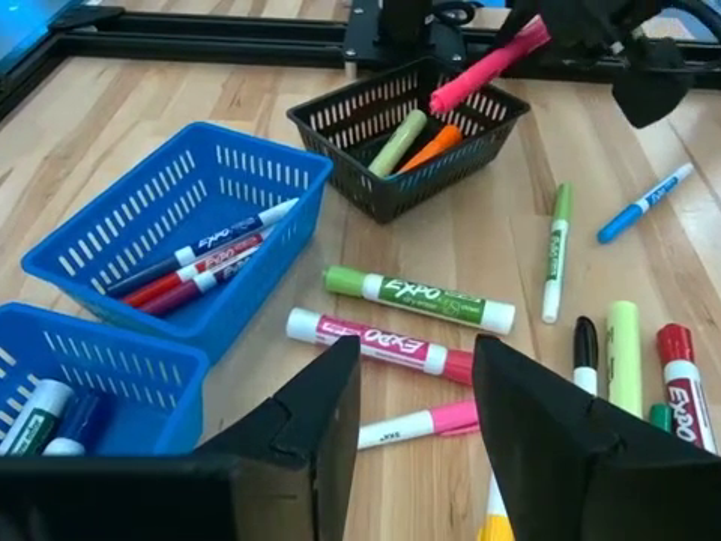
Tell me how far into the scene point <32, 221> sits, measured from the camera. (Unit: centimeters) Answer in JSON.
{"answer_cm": 36.2}
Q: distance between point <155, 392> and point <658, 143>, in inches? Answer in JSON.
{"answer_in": 17.9}
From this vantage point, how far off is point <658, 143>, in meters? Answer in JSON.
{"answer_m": 0.432}
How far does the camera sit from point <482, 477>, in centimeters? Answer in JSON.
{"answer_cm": 24.1}
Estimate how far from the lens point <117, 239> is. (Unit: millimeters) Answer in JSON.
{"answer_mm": 308}
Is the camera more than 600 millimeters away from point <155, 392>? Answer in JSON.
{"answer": false}
